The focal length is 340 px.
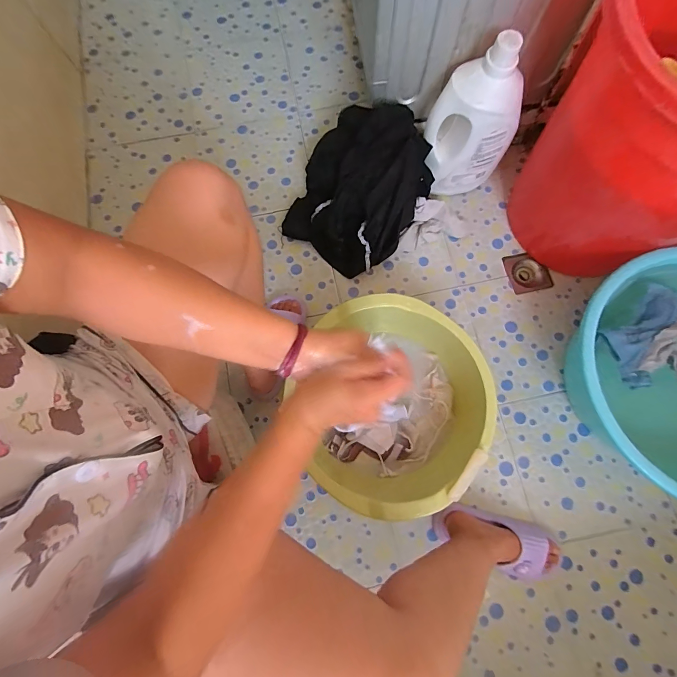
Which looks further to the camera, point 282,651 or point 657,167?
point 657,167

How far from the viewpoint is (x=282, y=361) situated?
32.6 centimetres

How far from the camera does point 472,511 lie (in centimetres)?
70.6

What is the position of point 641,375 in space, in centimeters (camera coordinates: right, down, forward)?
(55.0, 6.7, 60.1)

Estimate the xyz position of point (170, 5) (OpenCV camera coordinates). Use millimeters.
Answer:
(-530, -1056, 1076)

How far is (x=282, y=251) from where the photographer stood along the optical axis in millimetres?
871

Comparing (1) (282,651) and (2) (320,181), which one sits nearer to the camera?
(1) (282,651)

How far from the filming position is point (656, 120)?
1.377 feet

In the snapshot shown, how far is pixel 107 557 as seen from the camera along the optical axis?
274 millimetres

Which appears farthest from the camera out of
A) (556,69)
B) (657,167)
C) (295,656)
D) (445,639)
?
(556,69)

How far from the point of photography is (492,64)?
0.600 meters

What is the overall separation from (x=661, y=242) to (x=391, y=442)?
633 mm

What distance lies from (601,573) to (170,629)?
2.730ft

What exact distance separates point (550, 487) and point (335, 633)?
590 mm

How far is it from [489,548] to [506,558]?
7.2cm

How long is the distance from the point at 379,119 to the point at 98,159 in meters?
0.788

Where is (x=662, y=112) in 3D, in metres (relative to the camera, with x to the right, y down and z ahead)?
(0.400, -0.278, 0.409)

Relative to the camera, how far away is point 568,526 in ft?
2.282

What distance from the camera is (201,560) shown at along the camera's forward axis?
25.4 cm

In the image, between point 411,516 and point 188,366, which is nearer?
point 188,366

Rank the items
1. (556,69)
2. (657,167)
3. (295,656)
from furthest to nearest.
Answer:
1. (556,69)
2. (657,167)
3. (295,656)

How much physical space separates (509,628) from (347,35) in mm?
1572

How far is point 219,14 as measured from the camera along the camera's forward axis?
1054mm
